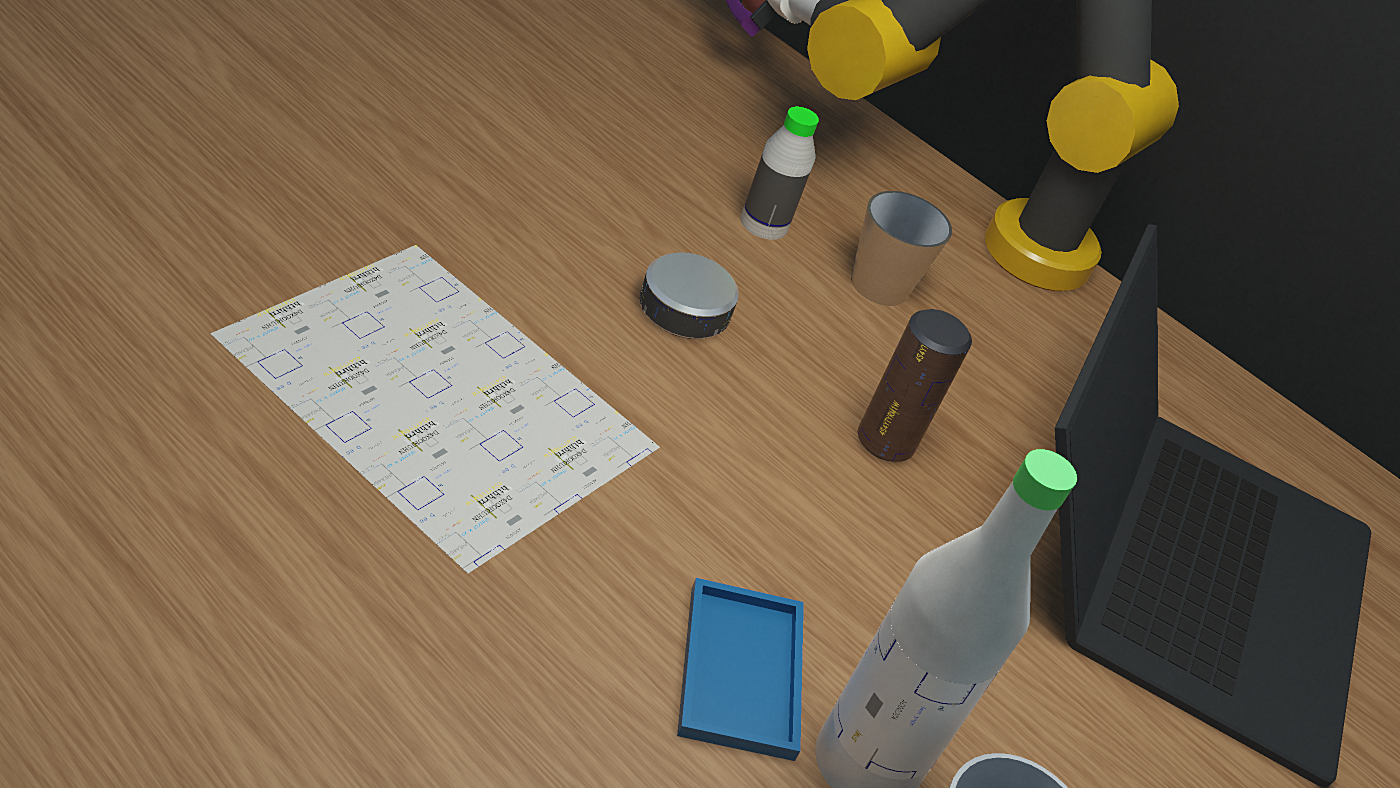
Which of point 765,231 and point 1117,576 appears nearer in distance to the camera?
point 1117,576

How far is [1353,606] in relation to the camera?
1.193m

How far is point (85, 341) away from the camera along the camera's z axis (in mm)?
1054

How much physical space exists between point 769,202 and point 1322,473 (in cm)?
58.9

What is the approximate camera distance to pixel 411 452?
105.9cm

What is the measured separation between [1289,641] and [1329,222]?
50.0cm

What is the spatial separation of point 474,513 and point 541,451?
8.7 cm

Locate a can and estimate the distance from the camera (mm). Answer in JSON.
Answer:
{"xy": [914, 384], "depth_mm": 1127}

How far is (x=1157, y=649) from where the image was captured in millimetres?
1096

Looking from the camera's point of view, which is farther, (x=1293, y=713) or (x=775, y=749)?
(x=1293, y=713)

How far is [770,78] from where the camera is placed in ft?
5.262

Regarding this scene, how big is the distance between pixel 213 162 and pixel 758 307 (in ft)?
1.656

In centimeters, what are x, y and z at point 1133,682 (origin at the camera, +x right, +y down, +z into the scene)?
(33.4, 22.2, 107.9)

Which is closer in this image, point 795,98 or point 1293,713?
point 1293,713

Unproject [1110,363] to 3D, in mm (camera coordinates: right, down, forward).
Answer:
(321, -24, 1093)

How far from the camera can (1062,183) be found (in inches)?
54.61

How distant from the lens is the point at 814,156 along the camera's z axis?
133.1 centimetres

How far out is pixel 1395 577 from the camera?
1.255 m
